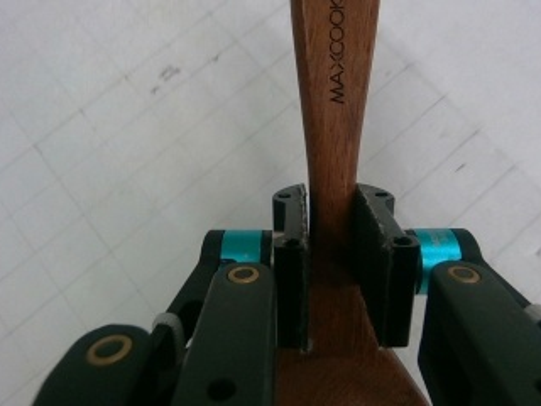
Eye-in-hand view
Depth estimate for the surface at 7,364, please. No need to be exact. It's about 14cm away.
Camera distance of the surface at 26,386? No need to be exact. It's about 14cm away.
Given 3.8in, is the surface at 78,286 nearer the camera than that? Nope.
